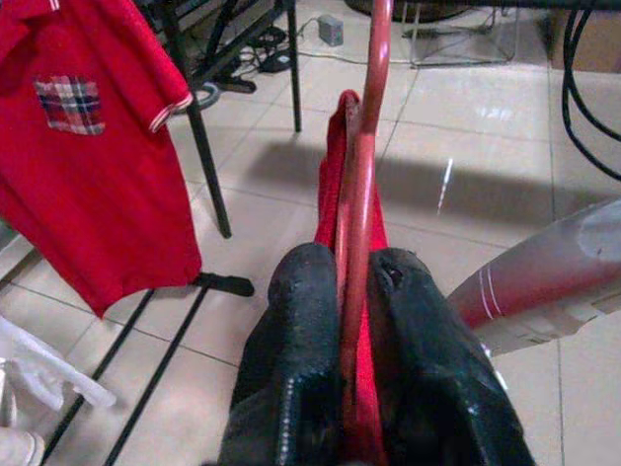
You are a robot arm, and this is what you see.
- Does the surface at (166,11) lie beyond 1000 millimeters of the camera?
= no
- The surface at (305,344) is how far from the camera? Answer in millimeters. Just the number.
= 61
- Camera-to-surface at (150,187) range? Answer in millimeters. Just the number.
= 760
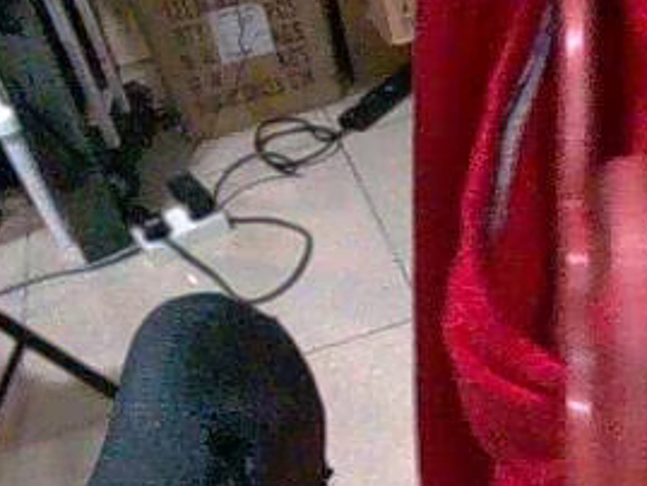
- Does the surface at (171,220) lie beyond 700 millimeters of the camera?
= yes
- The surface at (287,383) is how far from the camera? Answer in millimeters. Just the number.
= 92
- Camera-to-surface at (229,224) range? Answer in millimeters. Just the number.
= 1579
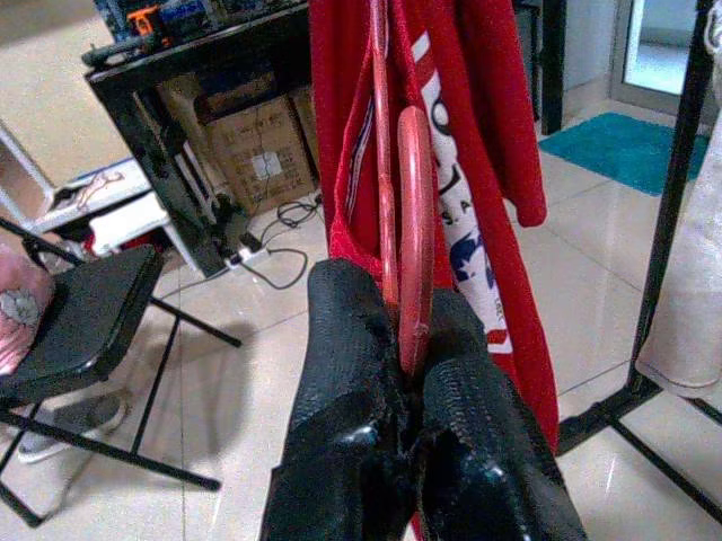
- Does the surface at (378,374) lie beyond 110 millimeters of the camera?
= no
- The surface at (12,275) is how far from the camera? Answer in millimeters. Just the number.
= 836
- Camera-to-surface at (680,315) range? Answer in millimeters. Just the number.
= 396
